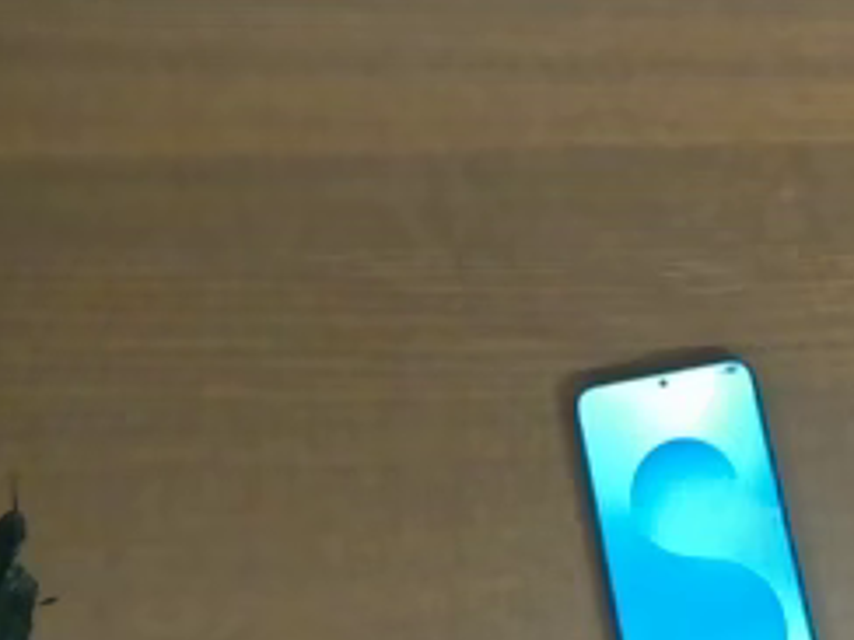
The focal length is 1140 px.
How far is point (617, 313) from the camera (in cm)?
47.8
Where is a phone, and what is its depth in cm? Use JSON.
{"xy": [694, 533], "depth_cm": 44.9}
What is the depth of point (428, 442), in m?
0.46
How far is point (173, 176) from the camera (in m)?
0.47
